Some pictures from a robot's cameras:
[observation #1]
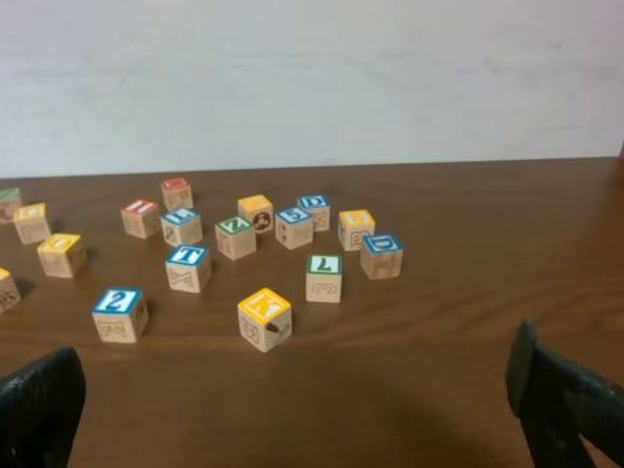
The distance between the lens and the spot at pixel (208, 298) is 36.9 centimeters.
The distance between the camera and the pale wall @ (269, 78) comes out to 55.6 centimeters.
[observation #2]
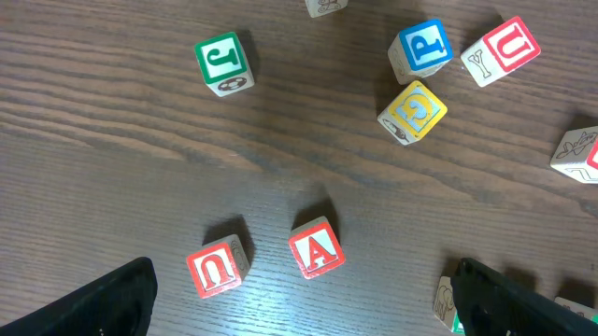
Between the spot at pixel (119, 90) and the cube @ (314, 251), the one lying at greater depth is the spot at pixel (119, 90).
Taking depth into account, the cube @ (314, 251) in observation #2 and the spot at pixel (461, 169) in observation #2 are 12.8 centimeters apart.
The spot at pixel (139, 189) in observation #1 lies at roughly 55.4 centimeters from the camera.
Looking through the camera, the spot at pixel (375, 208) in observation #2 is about 22.9 centimeters away.
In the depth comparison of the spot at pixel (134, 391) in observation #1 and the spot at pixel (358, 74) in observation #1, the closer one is the spot at pixel (134, 391) in observation #1.
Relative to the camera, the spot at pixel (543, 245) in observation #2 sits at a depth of 22.5 centimeters.
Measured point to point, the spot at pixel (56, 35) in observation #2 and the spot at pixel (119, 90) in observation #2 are 6.7 centimeters apart.
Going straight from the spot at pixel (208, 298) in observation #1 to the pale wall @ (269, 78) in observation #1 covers 32.4 centimeters.
